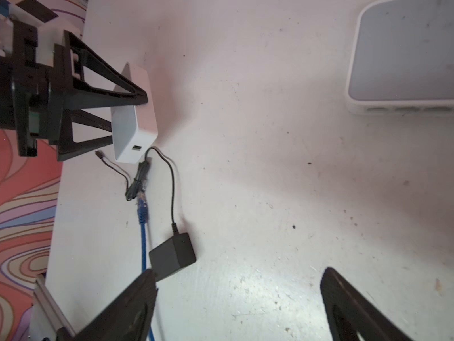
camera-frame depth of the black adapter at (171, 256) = 0.21 meters
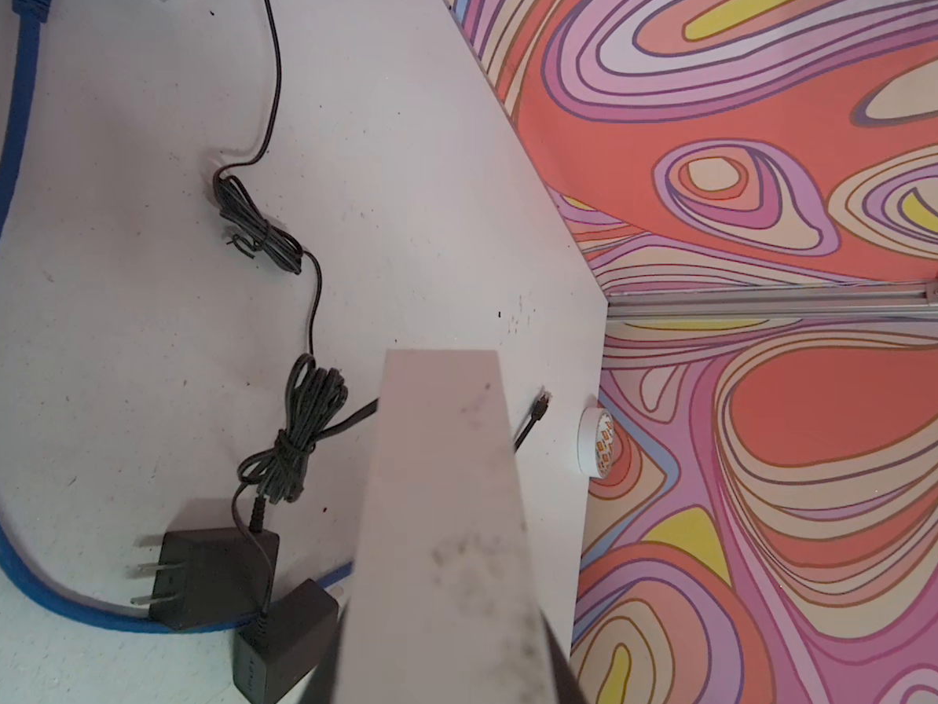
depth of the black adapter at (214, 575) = 0.24 meters
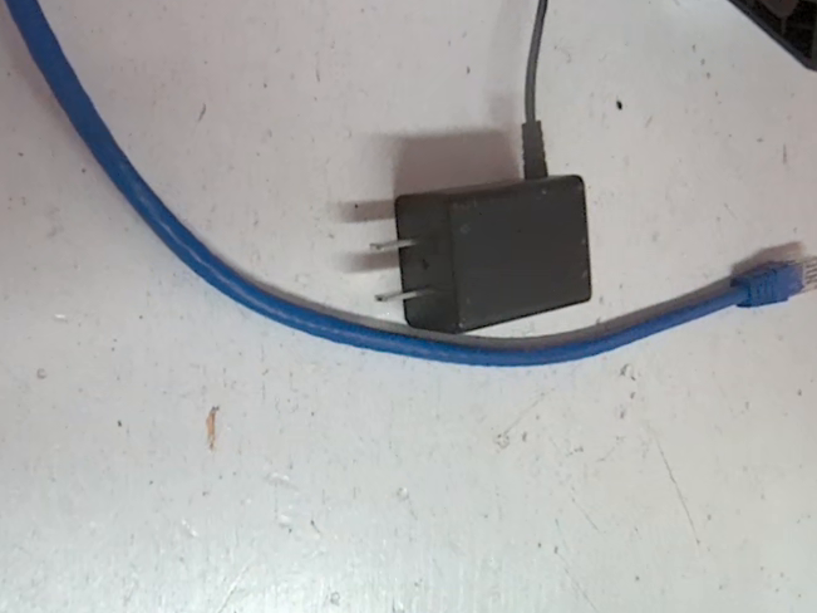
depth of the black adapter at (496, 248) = 0.22 meters
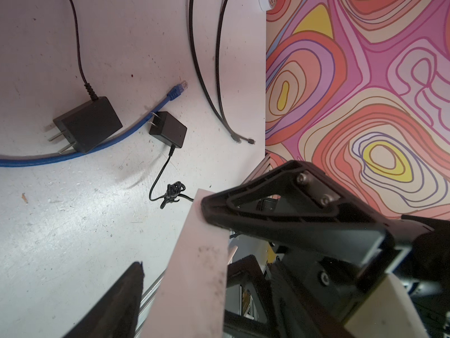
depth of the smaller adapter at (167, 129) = 0.27 meters
